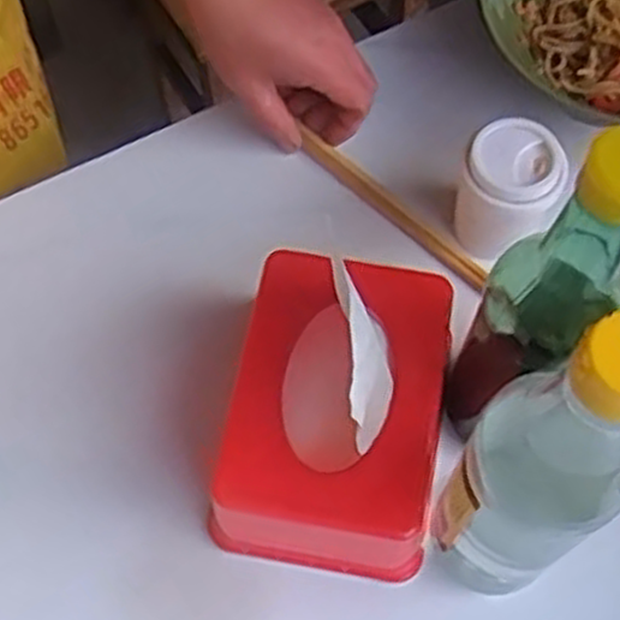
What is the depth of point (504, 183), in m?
0.501
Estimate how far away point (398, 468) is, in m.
0.430
